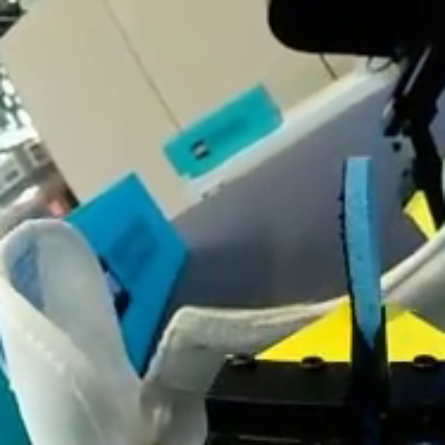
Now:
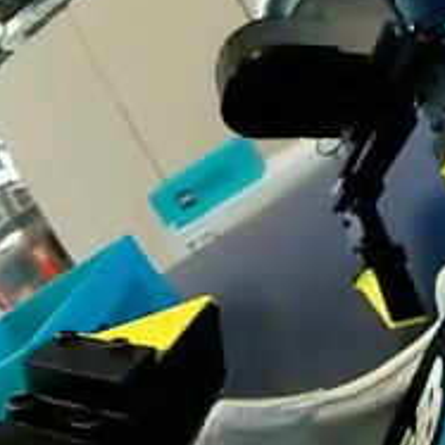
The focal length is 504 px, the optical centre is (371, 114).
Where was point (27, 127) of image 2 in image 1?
[44, 82]
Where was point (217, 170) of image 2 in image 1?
[233, 121]
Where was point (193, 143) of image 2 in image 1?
[210, 95]
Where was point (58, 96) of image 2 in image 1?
[75, 51]
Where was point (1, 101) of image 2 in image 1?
[17, 58]
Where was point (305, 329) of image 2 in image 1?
[314, 269]
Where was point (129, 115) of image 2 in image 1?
[147, 69]
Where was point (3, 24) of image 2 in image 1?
out of view
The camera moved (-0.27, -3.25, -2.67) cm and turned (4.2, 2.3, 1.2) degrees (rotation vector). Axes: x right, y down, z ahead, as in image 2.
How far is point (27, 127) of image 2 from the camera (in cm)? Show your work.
In image 1: (44, 82)
Lens distortion: too large to triangulate
Depth ~ 220.9 cm
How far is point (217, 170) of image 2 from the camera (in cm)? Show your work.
In image 1: (233, 121)
Lens distortion: too large to triangulate
Depth ~ 170.6 cm
